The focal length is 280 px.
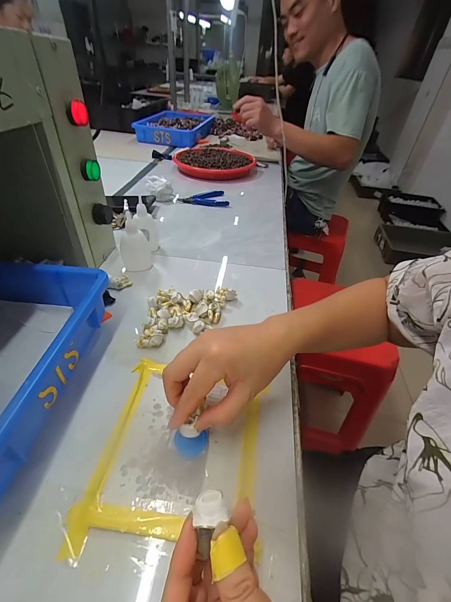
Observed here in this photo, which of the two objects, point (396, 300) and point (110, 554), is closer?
point (110, 554)

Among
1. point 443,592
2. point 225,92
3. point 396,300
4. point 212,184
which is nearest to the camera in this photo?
point 443,592

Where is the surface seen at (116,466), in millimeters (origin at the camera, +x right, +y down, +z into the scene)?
(-94, 142, 240)

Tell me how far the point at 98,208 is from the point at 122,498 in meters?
0.384

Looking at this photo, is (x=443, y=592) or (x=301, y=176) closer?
(x=443, y=592)

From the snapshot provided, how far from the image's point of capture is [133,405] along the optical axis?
0.925ft

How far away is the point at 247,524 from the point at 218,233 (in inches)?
19.30

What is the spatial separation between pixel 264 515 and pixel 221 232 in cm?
48.3

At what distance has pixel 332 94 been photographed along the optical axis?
34.33 inches

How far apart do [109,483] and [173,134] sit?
1.168 metres

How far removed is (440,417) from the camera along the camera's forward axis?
0.194 meters

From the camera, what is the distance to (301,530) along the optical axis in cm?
22.1

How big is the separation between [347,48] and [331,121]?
0.181 meters

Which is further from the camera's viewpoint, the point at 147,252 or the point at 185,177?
the point at 185,177

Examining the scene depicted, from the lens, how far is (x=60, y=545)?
7.92 inches

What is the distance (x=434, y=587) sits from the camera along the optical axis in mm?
158

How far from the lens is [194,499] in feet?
0.737

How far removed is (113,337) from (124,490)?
0.176m

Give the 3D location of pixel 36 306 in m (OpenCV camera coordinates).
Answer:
(-0.235, 0.007, 0.347)

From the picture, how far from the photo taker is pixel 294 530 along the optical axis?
21.4 cm

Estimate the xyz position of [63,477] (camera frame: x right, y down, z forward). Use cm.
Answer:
(-13.5, 14.7, 23.3)

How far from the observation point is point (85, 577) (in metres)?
0.191

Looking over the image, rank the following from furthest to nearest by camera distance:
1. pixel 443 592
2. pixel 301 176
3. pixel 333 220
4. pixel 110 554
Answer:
pixel 333 220 → pixel 301 176 → pixel 110 554 → pixel 443 592
